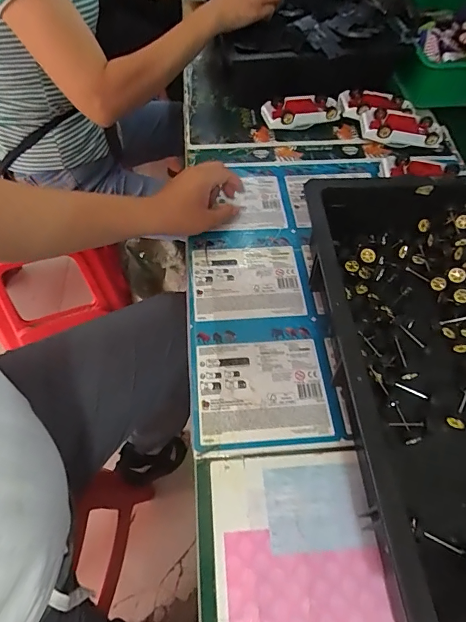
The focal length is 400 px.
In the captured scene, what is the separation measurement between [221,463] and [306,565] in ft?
0.36

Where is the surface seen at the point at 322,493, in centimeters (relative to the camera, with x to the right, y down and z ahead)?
(8.2, 16.7, 37.6)

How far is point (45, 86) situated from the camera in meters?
0.65

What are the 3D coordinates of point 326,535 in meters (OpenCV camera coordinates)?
(0.081, 0.196, 0.358)

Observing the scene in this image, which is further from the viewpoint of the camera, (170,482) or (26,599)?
(170,482)

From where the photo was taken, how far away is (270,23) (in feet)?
2.12

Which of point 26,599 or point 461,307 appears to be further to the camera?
point 461,307

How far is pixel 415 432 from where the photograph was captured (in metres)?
0.39

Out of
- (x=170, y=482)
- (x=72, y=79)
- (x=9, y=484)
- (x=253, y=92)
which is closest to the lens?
(x=9, y=484)

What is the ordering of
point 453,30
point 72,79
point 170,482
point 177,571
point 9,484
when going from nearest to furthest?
point 9,484 < point 72,79 < point 453,30 < point 177,571 < point 170,482

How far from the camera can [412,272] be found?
0.50 m

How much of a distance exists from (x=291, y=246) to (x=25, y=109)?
52.4 centimetres

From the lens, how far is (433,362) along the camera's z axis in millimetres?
431

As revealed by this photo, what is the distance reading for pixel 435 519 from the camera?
0.36 m

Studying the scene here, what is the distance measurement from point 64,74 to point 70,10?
76mm

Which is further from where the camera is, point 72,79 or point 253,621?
point 72,79

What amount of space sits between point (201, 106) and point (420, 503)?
662 millimetres

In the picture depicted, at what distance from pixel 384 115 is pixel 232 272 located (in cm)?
39.5

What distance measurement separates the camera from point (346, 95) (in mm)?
679

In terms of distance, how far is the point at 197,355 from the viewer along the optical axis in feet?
1.47

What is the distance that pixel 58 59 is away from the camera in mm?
540

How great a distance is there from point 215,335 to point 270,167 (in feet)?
1.00

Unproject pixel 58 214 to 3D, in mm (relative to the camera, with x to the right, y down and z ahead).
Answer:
(-204, -112, 466)
